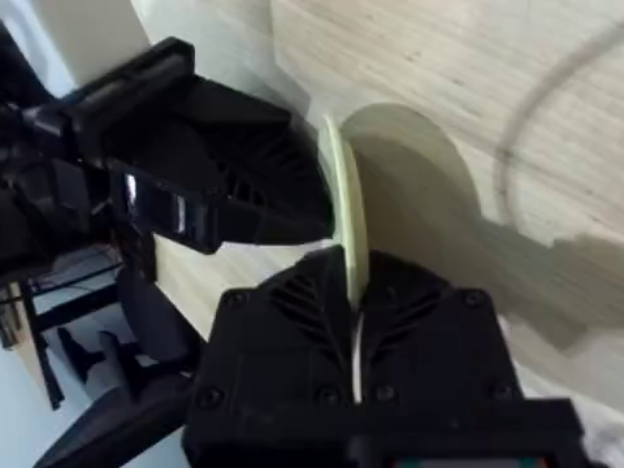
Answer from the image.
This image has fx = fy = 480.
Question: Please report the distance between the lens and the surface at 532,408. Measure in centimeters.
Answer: approx. 10.1cm

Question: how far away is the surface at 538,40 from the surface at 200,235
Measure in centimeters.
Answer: approx. 15.9cm

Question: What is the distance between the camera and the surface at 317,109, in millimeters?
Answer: approx. 255mm

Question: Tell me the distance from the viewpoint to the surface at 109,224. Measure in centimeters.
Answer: approx. 52.0cm

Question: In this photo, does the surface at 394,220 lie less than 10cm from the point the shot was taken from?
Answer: no

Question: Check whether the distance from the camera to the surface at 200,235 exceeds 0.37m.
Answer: no

